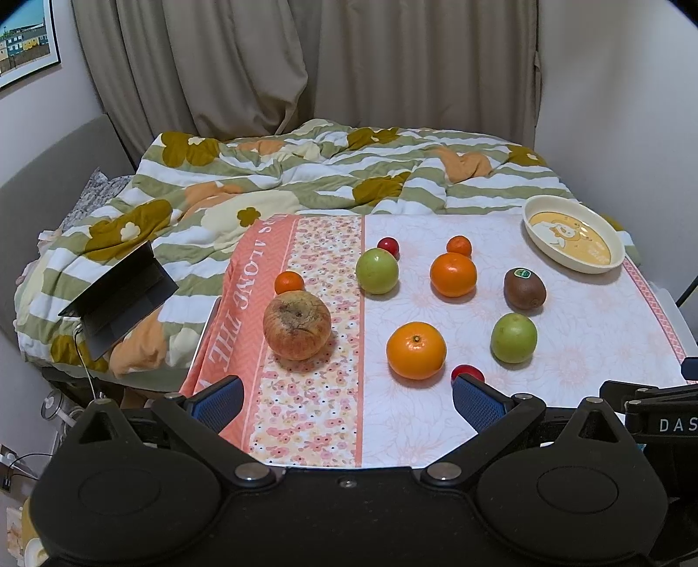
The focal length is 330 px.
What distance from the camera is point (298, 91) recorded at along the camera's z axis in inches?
45.71

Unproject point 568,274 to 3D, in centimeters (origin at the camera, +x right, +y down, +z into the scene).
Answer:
(32.8, -4.5, 40.5)

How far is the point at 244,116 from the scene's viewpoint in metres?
1.256

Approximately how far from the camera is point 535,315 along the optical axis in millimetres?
363

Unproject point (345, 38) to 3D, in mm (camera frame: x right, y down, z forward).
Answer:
(-12, -1172, 1079)

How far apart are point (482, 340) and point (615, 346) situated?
19.8cm

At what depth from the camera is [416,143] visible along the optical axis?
1145 mm

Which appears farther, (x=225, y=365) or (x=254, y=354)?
(x=254, y=354)

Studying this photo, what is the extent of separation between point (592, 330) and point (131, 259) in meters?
0.909

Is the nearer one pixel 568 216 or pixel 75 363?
pixel 568 216

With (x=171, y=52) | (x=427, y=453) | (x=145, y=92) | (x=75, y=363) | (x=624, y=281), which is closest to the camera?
(x=427, y=453)

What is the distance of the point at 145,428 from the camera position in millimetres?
83

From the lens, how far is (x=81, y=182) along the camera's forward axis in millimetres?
985

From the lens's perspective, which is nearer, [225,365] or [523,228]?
[225,365]

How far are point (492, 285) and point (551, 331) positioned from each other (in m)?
0.101

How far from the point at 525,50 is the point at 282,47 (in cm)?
109.0

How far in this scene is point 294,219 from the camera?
0.526m

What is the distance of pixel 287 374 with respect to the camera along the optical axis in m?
0.337

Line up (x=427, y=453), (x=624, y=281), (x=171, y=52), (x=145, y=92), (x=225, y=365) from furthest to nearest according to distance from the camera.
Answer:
(x=145, y=92), (x=171, y=52), (x=624, y=281), (x=225, y=365), (x=427, y=453)

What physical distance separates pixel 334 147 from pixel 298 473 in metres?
1.265

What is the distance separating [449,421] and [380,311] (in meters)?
0.155

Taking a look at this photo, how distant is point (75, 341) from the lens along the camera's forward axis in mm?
671

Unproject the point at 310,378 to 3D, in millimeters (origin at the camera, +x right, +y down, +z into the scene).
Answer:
(-39, 77, 332)
